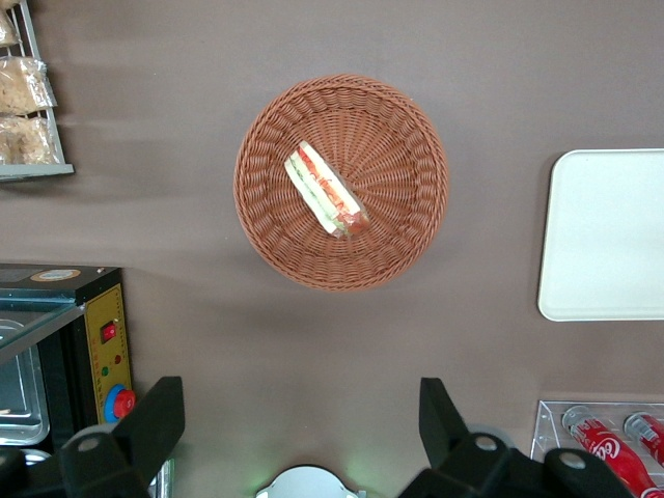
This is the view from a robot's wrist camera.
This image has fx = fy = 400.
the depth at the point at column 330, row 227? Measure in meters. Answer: Roughly 0.487 m.
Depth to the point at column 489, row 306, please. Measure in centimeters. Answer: 64.6 cm or so.
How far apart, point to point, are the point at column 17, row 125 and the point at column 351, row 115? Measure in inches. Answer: Roughly 18.2 in in a straight line.
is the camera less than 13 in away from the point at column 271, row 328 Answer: No
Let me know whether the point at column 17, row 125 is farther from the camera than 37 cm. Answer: Yes
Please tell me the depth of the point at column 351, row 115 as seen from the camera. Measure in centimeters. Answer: The depth is 56.7 cm.
